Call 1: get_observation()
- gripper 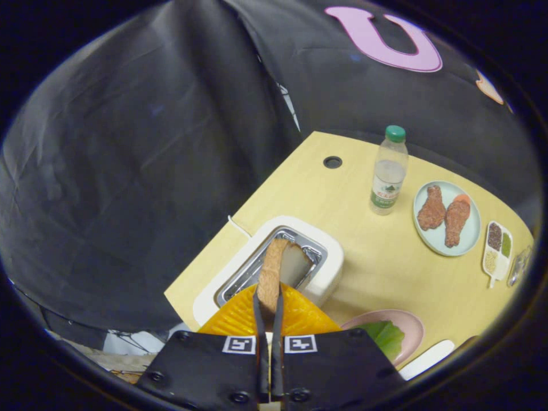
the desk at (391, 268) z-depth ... 29.5 centimeters
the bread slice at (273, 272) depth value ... 12.9 centimeters
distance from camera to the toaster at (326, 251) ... 20.2 centimeters
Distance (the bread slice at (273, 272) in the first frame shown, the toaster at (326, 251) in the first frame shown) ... 9.5 centimeters
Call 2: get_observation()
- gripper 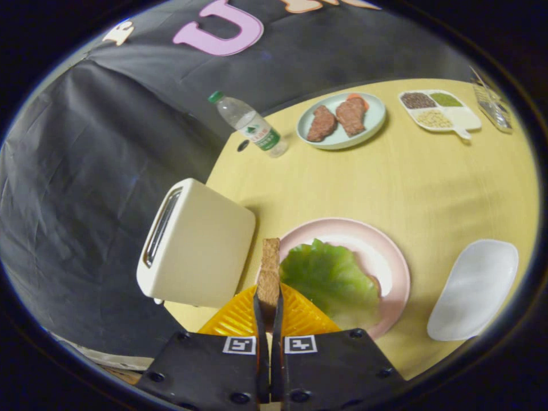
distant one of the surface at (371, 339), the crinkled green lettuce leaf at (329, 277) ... the crinkled green lettuce leaf at (329, 277)
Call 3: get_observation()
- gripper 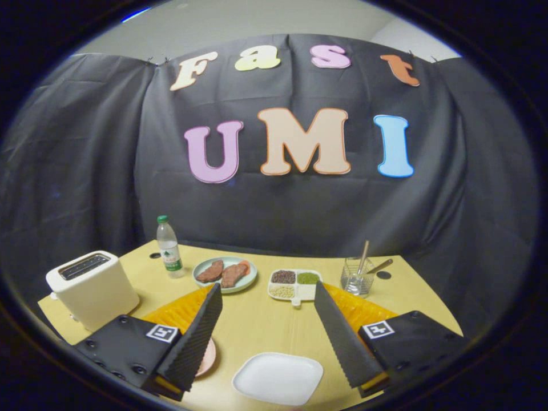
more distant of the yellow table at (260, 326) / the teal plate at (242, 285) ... the teal plate
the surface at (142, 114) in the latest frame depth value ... 73.0 centimeters
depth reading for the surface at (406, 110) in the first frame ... 37.9 centimeters
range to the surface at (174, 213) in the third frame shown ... 83.2 centimeters
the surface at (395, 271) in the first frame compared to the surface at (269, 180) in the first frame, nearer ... the surface at (395, 271) in the first frame
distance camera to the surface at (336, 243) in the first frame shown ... 20.6 centimeters
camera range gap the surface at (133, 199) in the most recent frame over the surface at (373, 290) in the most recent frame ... 37.4 centimeters
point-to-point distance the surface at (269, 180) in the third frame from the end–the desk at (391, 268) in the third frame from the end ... 42.5 centimeters
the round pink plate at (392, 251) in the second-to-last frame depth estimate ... 17.8 centimeters
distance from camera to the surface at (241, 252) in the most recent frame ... 80.0 centimeters
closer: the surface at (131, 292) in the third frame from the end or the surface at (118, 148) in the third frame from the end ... the surface at (118, 148) in the third frame from the end
